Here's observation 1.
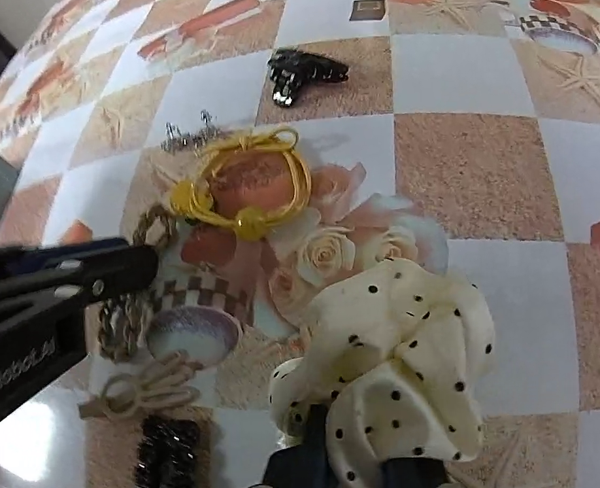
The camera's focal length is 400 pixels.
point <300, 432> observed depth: 99 millimetres
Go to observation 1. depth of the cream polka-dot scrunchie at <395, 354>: 91 millimetres
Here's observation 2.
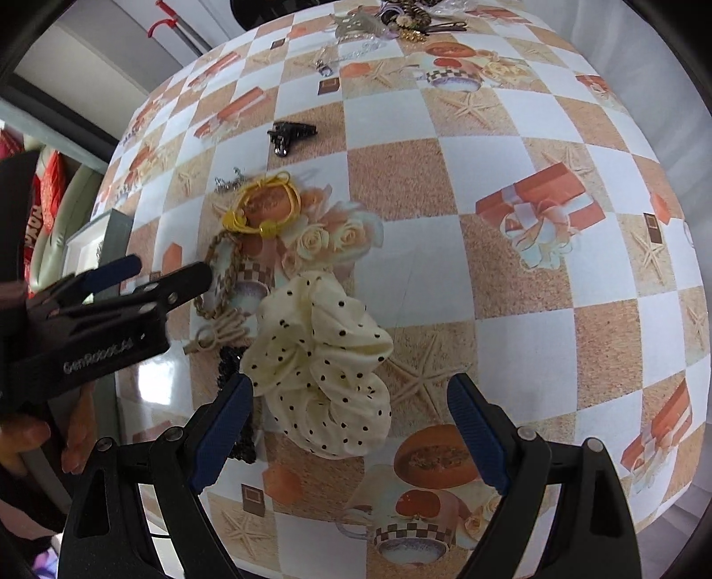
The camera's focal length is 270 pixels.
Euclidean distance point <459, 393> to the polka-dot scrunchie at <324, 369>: 59 millimetres
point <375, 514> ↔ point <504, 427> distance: 114 millimetres
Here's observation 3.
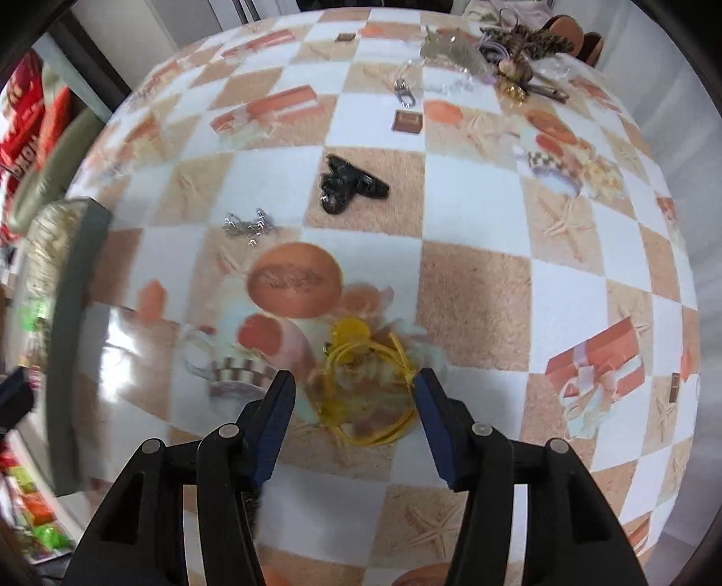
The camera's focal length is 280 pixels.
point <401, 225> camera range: 145 millimetres
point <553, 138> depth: 151 millimetres
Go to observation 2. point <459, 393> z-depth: 97 millimetres
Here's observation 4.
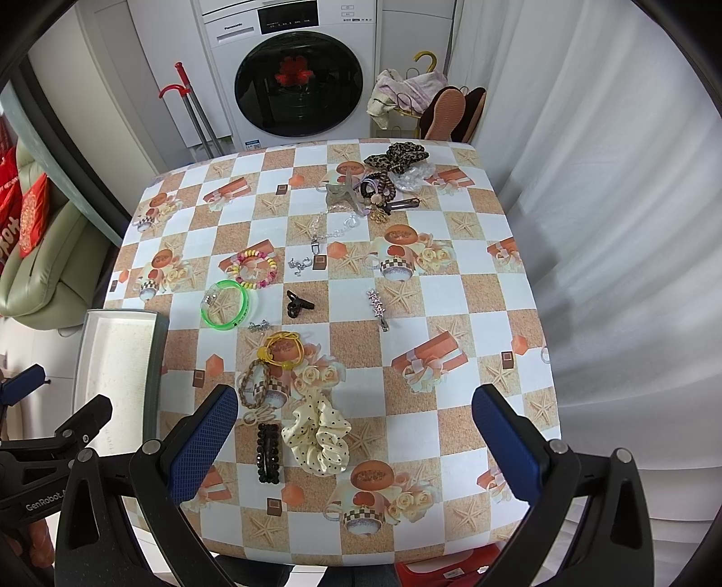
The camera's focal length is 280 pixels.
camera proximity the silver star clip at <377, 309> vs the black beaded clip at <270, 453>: the black beaded clip
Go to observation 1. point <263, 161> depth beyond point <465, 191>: 31 millimetres
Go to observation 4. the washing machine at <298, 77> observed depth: 741 millimetres
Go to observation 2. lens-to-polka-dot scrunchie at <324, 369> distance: 121 millimetres
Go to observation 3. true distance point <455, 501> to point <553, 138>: 269 millimetres
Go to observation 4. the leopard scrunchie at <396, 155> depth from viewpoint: 451 millimetres
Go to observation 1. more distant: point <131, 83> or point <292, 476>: point <131, 83>
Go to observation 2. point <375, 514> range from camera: 133 millimetres
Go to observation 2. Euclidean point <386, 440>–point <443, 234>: 123 millimetres
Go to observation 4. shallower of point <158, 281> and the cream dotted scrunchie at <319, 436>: the cream dotted scrunchie at <319, 436>
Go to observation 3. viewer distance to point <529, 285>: 132 millimetres
